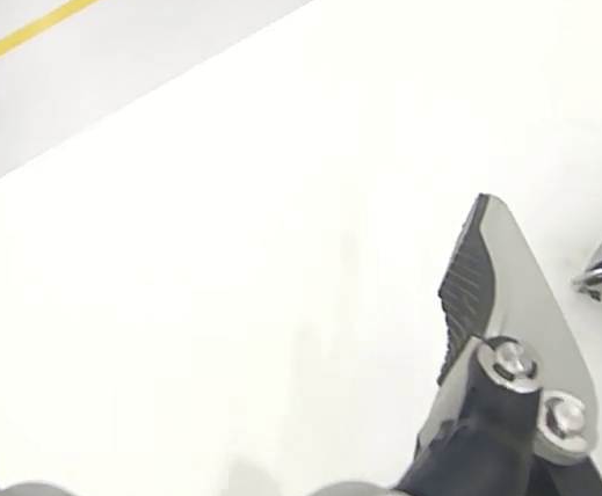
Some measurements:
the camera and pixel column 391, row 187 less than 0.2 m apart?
nope

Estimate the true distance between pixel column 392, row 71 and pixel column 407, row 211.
That's roughly 126 mm.

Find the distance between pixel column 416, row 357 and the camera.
Depth: 318 mm.

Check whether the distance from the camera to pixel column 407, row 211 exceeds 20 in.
nope

